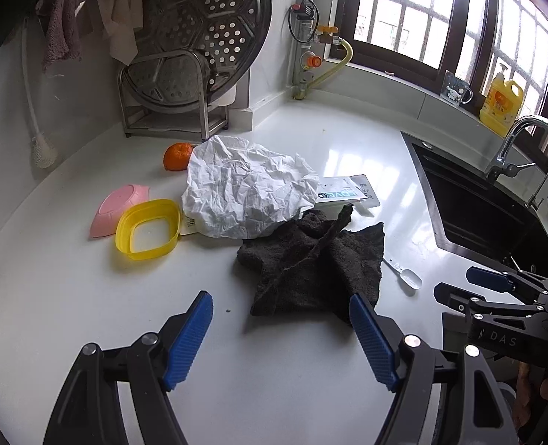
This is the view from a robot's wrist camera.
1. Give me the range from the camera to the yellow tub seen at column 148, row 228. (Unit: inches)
Its depth is about 8.7 in.
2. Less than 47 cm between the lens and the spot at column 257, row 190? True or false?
true
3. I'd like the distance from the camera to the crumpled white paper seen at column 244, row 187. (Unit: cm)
23.1 cm from the camera.
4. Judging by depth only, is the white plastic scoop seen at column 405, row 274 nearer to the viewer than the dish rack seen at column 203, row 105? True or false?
true
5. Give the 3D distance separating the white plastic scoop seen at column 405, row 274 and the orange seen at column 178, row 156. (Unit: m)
approx 0.315 m
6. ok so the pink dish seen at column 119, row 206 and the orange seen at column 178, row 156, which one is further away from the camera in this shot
The orange is more distant.
